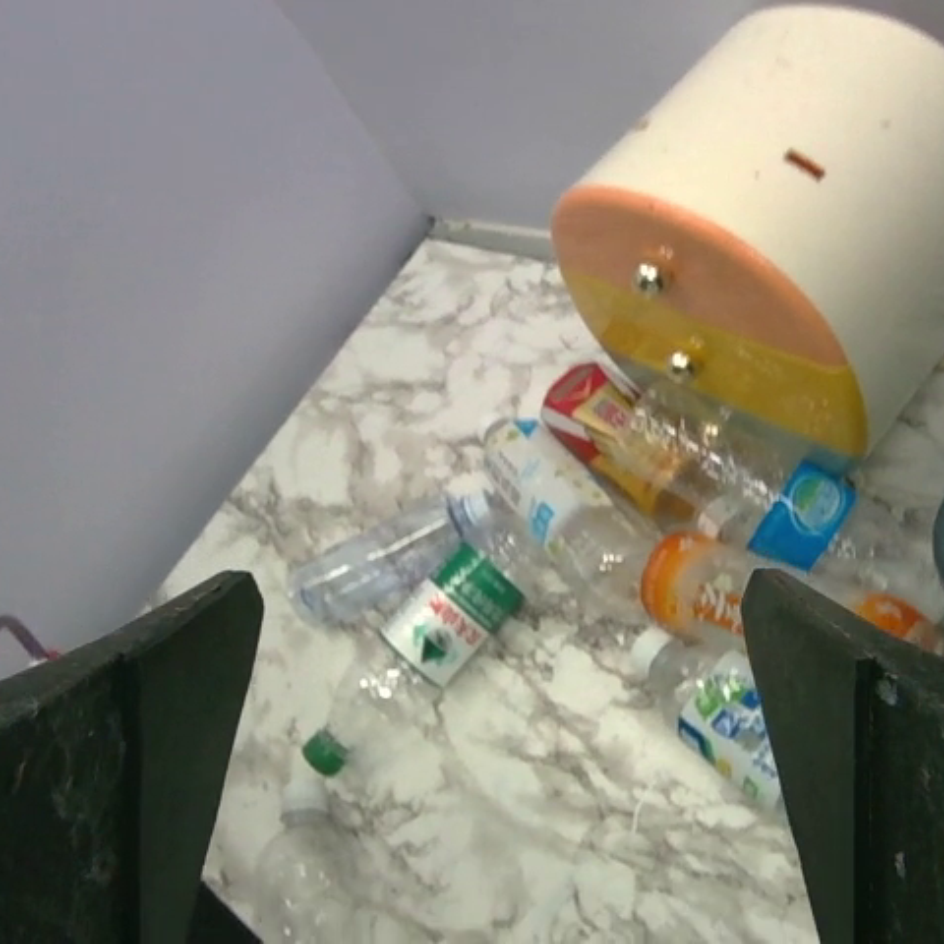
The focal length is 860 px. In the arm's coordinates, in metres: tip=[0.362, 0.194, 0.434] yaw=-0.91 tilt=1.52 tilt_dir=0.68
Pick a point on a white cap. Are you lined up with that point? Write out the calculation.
White cap: at (653, 640)
Going straight down, the gripper lands at: (831, 934)
Error right in the image: about -0.069 m
Error up in the image: about 0.167 m
Image right, in the arm's axes = (cos(yaw), sin(yaw)) = (cos(-0.91), sin(-0.91)) = (0.614, -0.790)
Image up, in the arm's axes = (-sin(yaw), cos(yaw)) = (0.790, 0.614)
Move = error right * image right + error up * image up = -0.069 * (0.614, -0.790) + 0.167 * (0.790, 0.614) = (0.090, 0.157) m
Goal = tip + move = (0.362, 0.194) + (0.090, 0.157) = (0.452, 0.351) m
Distance to move = sqrt(0.090^2 + 0.157^2) = 0.181 m
Lined up (within 0.02 m)? 0.181 >= 0.02, so no
